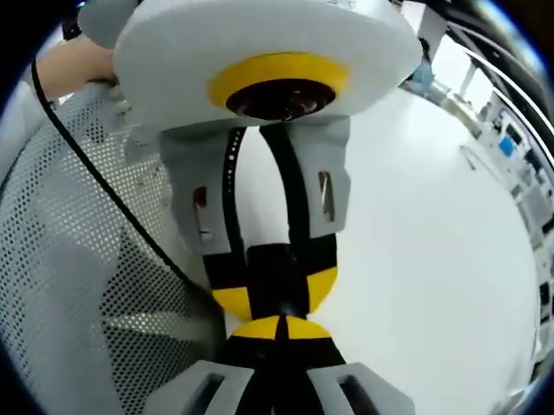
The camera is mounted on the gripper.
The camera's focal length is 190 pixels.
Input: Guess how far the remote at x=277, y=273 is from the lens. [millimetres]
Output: 129 millimetres
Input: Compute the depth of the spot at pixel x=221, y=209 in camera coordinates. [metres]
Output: 0.081 metres
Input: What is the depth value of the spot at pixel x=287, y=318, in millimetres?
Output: 95 millimetres
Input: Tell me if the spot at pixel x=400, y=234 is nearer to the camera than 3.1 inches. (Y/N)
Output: N
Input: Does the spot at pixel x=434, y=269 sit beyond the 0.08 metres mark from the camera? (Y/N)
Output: Y
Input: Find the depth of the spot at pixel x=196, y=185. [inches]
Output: 3.0 inches
